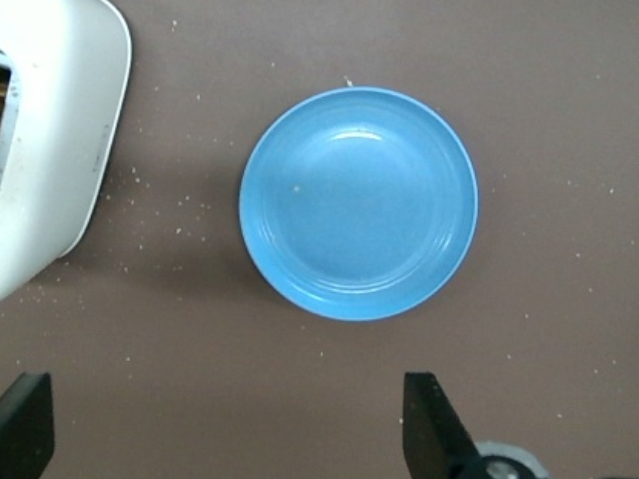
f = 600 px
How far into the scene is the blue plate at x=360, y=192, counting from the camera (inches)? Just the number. 20.1
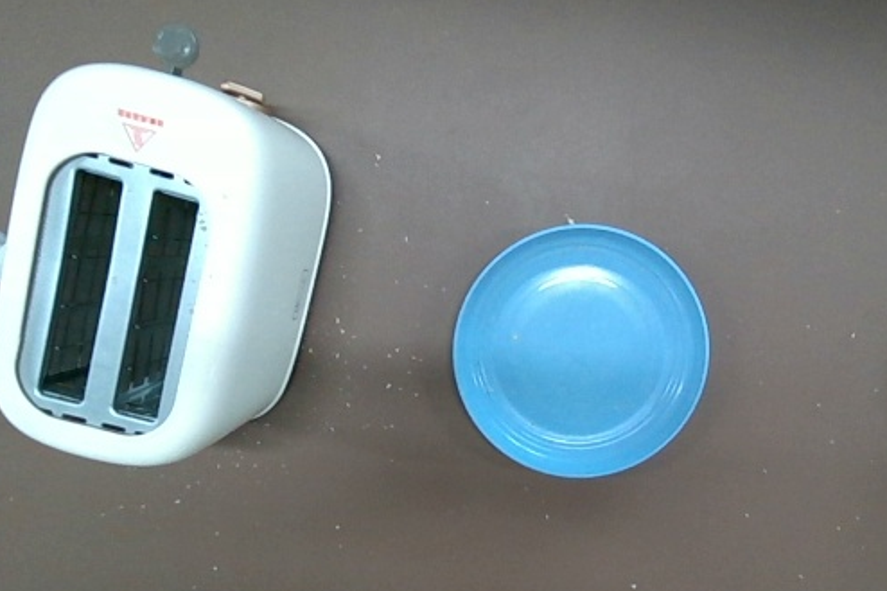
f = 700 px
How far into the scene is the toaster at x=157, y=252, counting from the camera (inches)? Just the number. 15.3
